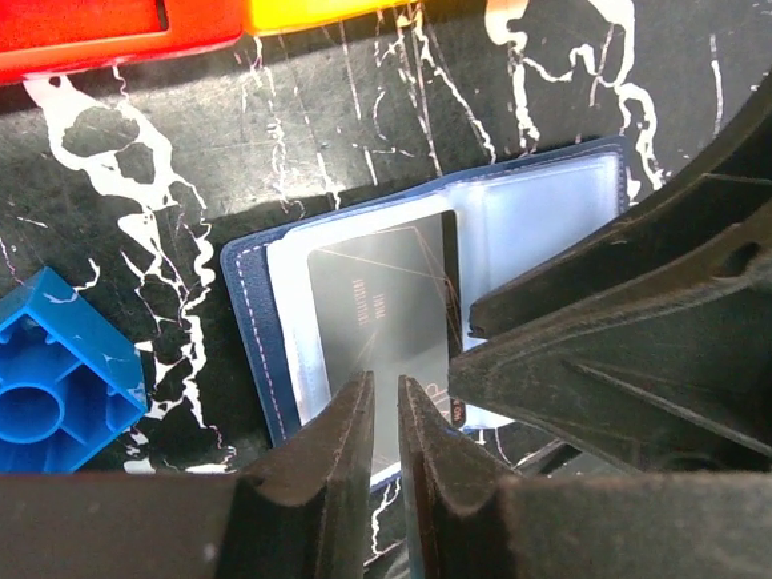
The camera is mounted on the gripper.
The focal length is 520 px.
Q1. Do I correct left or right to get aligned with the blue toy brick near (41, 380)?
A1. Left.

Q2. how far do the fingers have to go forward to get to the dark credit card near (376, 313)
In cm, please. Roughly is fine.
A2. Roughly 3 cm.

